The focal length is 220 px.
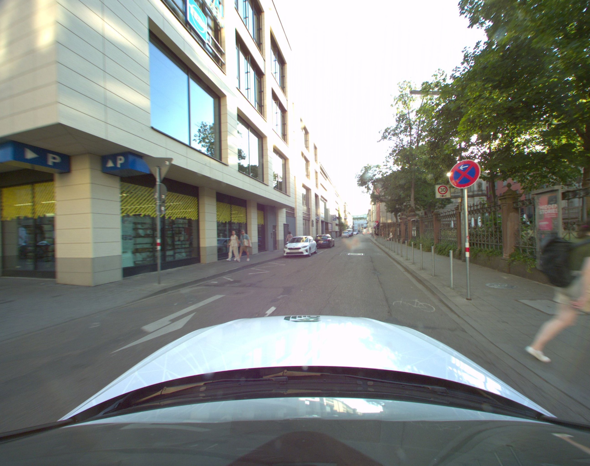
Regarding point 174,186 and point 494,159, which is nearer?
point 494,159

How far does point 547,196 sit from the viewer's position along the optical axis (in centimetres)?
523

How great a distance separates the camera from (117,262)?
701 cm

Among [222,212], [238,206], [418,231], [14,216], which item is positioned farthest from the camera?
[418,231]

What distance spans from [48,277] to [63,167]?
156 inches

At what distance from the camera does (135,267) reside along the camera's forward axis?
7918 mm

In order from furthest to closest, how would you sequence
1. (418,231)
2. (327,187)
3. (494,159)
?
(327,187) → (418,231) → (494,159)

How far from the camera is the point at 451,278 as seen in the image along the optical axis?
21.1 feet

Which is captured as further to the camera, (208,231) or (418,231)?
(418,231)

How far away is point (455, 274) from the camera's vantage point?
22.3 feet

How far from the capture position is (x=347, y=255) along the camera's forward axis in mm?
14525

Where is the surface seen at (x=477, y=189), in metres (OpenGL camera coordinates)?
(36.06, 8.45, -44.53)

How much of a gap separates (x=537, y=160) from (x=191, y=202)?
1266 cm

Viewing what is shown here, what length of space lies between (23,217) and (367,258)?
14.9 m

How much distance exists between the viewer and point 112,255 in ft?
22.4

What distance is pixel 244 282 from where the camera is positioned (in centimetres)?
733

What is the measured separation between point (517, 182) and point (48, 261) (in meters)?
27.6

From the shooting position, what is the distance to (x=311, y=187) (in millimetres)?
34563

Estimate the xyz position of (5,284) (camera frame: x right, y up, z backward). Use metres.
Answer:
(-9.22, -1.65, -6.94)

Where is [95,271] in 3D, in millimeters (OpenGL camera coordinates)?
(-5907, -1135, -6391)

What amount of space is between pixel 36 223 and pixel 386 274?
12294mm

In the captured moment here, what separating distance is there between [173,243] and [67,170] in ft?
67.0
